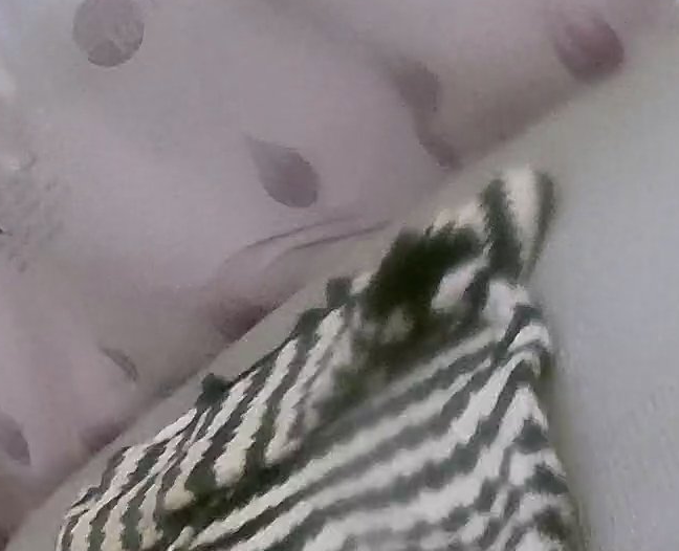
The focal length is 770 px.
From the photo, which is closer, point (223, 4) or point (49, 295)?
point (223, 4)

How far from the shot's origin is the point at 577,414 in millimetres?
285

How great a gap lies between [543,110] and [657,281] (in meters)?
0.389

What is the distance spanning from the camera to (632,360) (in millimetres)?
286

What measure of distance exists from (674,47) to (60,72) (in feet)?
1.873

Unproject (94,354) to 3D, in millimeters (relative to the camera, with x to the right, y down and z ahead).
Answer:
(-281, 83, 858)

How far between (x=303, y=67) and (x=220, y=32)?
86 mm

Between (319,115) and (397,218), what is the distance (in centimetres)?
12.6

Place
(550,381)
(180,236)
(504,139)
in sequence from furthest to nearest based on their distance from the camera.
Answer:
(180,236) > (504,139) > (550,381)

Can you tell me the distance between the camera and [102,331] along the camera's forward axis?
819mm

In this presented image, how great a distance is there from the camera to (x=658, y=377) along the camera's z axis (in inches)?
10.45

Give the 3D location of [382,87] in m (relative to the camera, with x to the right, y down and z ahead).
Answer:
(0.036, -0.174, 0.705)

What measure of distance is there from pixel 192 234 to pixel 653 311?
557 mm

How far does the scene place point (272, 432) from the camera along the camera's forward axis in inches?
17.98

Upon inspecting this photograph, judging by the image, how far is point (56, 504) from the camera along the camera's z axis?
900mm

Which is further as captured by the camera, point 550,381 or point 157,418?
point 157,418

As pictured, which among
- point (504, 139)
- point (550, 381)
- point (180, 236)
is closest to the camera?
point (550, 381)

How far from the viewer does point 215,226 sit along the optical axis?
0.782 metres

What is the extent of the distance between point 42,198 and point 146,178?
0.354 ft

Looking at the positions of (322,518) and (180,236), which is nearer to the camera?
(322,518)

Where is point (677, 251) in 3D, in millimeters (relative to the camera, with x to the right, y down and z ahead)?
(150, -14, 328)

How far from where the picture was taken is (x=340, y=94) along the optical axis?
716mm

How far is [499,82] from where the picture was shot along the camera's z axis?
67.1 cm
